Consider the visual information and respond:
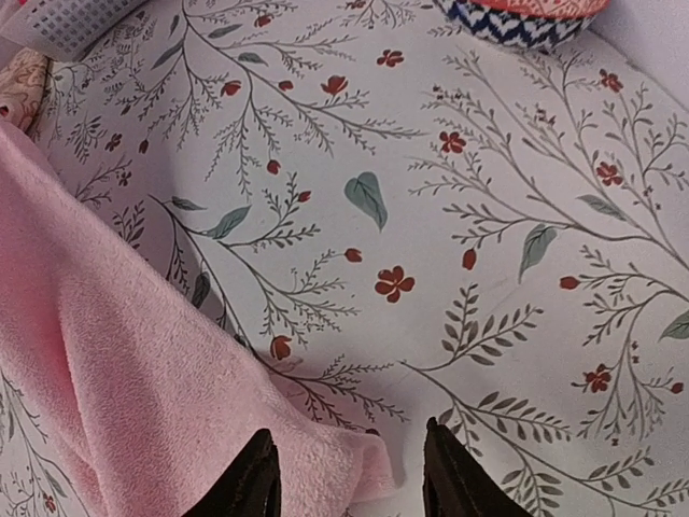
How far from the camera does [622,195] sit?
0.155m

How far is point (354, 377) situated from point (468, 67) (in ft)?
0.611

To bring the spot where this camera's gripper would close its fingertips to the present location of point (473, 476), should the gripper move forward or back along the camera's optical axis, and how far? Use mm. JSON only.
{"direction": "back", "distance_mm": 29}

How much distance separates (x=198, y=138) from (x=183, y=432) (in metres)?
0.174

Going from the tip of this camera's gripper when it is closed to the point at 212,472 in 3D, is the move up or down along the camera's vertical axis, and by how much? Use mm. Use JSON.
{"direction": "down", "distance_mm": 48}

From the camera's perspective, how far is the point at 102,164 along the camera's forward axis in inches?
9.11

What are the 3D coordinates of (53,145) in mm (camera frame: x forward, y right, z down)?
(260, -278, -104)

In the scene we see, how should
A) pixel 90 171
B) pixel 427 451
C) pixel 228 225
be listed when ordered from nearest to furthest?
pixel 427 451
pixel 228 225
pixel 90 171

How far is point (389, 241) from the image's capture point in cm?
17.2

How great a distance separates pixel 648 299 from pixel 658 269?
0.018 meters

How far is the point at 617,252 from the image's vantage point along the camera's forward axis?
0.485 ft

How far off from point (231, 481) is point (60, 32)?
43.9cm

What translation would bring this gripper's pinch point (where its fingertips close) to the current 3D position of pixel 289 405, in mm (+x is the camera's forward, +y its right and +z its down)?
(50, -25, 10)

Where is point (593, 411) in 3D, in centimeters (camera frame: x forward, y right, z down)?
(13.0, 11.2, 7.1)

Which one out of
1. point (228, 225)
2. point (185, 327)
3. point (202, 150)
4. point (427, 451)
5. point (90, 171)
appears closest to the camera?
point (427, 451)

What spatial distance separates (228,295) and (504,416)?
14.3 cm

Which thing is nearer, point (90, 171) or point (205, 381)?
point (205, 381)

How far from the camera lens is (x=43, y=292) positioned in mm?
161

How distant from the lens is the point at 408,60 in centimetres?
20.3

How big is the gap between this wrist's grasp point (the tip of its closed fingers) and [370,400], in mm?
61

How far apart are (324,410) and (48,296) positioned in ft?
0.547

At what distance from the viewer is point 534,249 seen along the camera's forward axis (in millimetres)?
157

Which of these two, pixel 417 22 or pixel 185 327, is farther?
pixel 417 22

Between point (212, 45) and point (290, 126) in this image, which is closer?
point (290, 126)

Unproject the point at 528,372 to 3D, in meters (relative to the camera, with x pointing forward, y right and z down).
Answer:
(0.142, 0.080, 0.051)

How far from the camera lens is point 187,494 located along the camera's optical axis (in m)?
0.139

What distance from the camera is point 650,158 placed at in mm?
156
